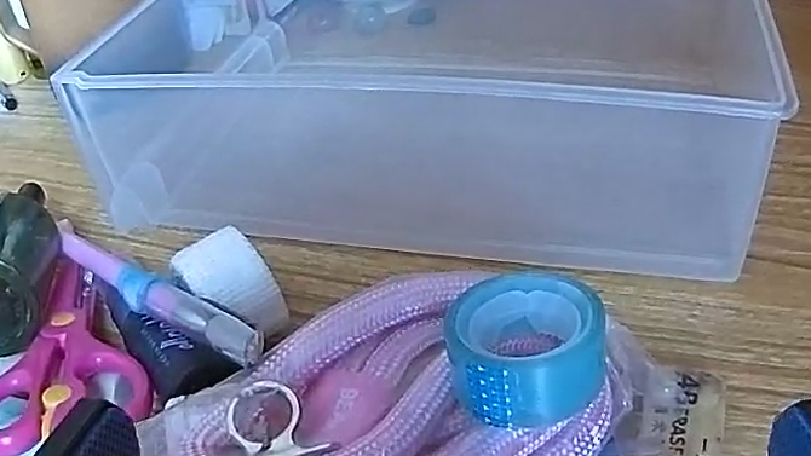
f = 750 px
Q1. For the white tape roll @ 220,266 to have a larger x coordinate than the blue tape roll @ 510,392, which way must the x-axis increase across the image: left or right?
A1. left

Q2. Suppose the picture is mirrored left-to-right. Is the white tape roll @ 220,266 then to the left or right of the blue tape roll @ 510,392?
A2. right

